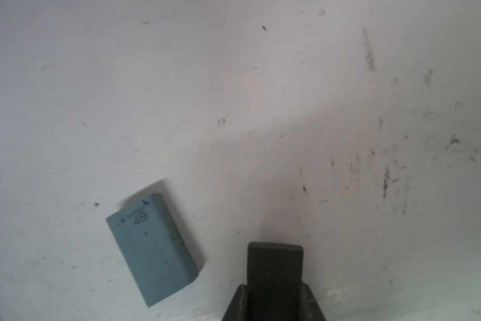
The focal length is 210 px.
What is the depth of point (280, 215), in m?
0.106
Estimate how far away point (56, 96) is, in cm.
10.5
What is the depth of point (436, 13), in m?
0.108
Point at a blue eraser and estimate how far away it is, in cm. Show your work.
Position in the image: (161, 262)
Opposite edges: (131, 204), (175, 292)
Size in the image = √((175 − 131)² + (292 − 204)²) = 98 px
Physical size ≈ 4.4 cm
Depth = focal length × physical size / size in the image = 210 × 4.4 / 98 = 9.4 cm
